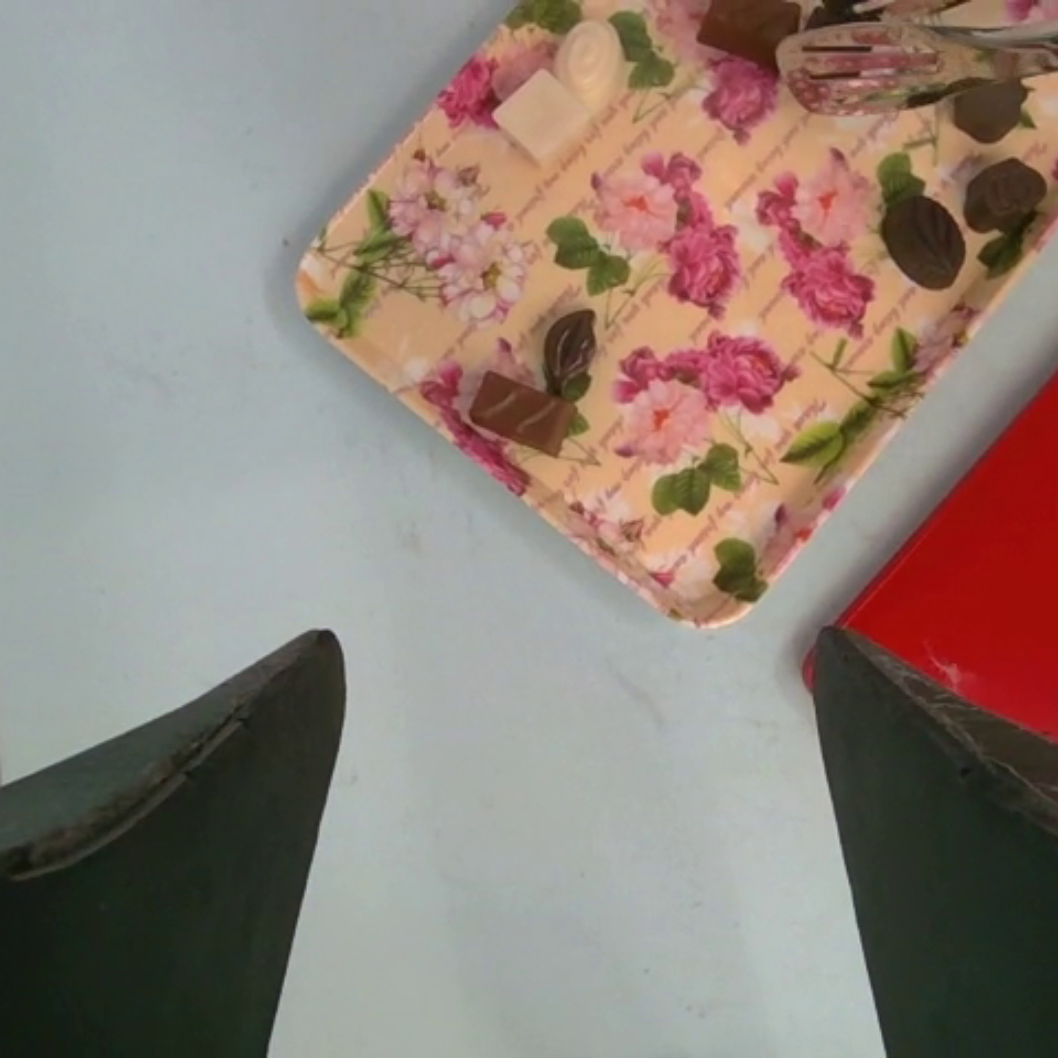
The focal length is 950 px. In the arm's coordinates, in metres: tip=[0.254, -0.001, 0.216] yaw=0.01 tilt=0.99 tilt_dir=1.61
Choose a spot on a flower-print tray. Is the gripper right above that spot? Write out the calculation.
Flower-print tray: at (691, 230)
Where the gripper would land: (606, 638)
Gap right in the image ≈ 0.034 m
Gap up in the image ≈ 0.157 m
Image right, in the arm's axes = (cos(yaw), sin(yaw)) = (cos(0.01), sin(0.01)) = (1.000, 0.010)
Image up, in the arm's axes = (-sin(yaw), cos(yaw)) = (-0.010, 1.000)
Move = gap right × image right + gap up × image up = 0.034 × (1.000, 0.010) + 0.157 × (-0.010, 1.000) = (0.032, 0.157) m
Target = tip + move = (0.254, -0.001) + (0.032, 0.157) = (0.286, 0.156) m
Length of the move = √(0.032² + 0.157²) = 0.160 m
Lined up (within 0.02 m)? 0.160 ≥ 0.02, so no
